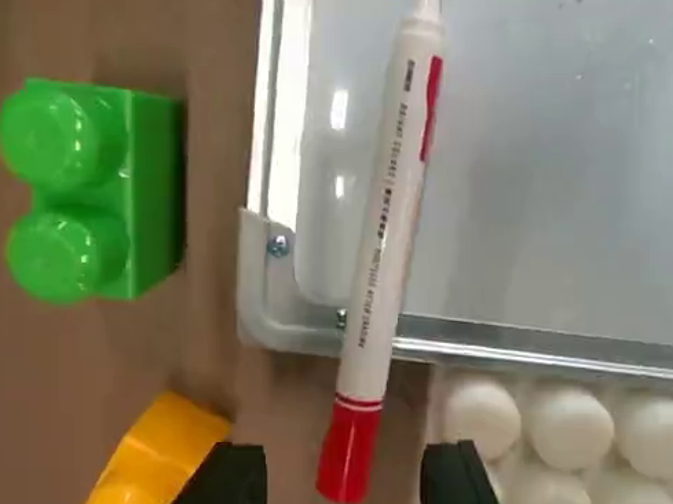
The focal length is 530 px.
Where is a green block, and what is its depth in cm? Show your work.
Position in the image: (95, 149)
Opposite edges: (88, 86), (92, 296)
Span in the image = √((92 − 88)² + (296 − 86)²) = 210 px
Actual span ≈ 5.8 cm
Distance from the camera = focal length × actual span ÷ span in the image = 530 × 5.8 ÷ 210 = 14.6 cm
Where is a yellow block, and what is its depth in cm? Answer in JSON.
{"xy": [163, 449], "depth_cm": 18.4}
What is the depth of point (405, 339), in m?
0.176
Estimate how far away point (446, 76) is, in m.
0.157
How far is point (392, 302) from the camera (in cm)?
15.5
